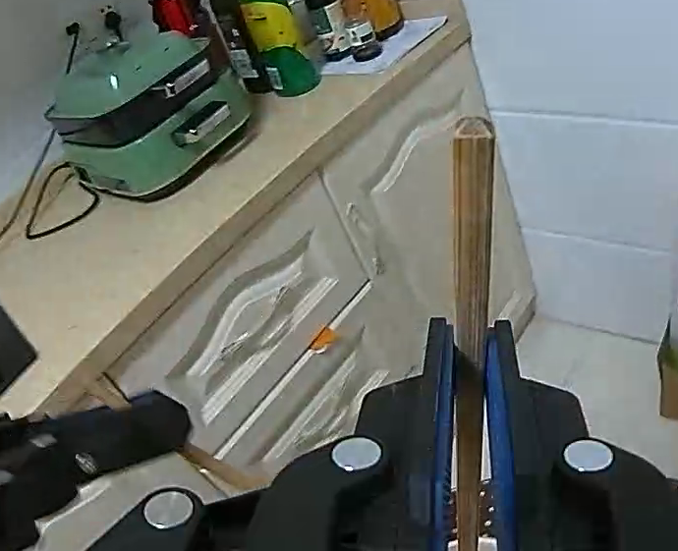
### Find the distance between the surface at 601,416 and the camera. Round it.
about 1.17 m

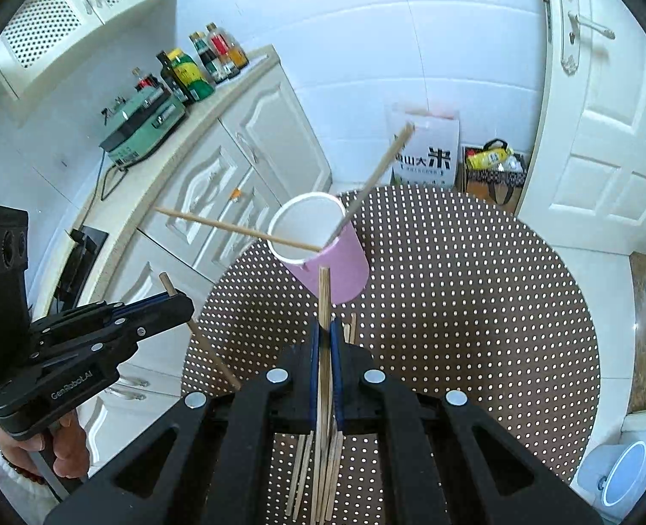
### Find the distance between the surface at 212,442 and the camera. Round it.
about 0.06 m

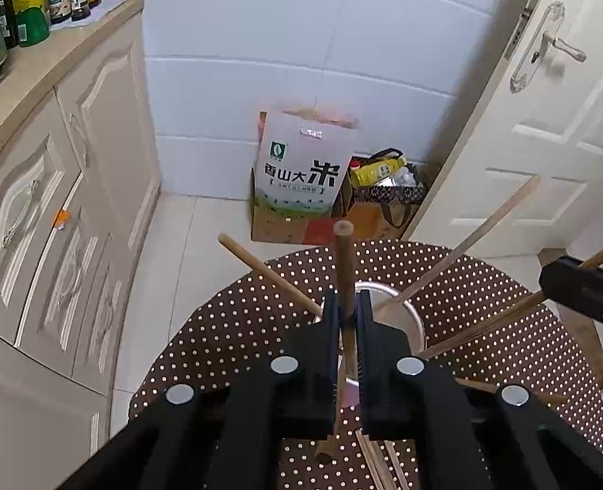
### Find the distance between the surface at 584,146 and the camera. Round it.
about 0.76 m

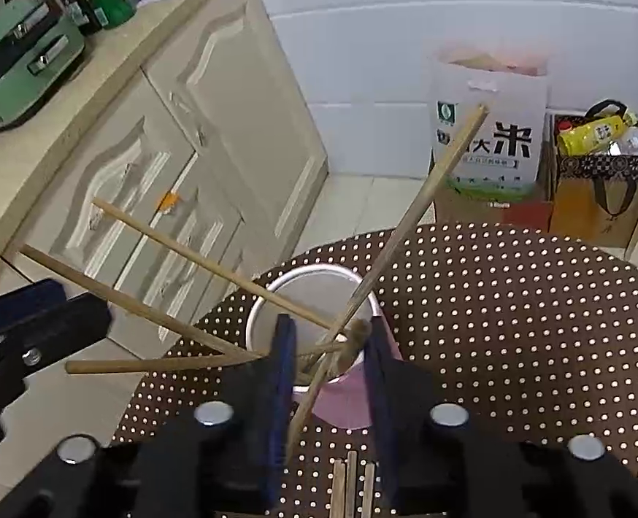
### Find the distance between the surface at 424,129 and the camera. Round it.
about 1.13 m

